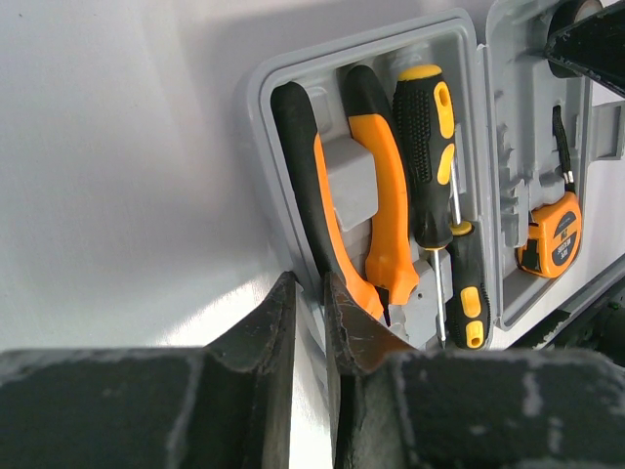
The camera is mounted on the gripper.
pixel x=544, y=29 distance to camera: 22.2cm
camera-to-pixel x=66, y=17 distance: 10.3cm
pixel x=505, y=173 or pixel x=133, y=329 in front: Pixel x=133, y=329
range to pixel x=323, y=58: 12.9cm
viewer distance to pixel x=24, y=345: 11.3cm
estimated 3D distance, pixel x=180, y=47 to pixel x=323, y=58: 4.7cm
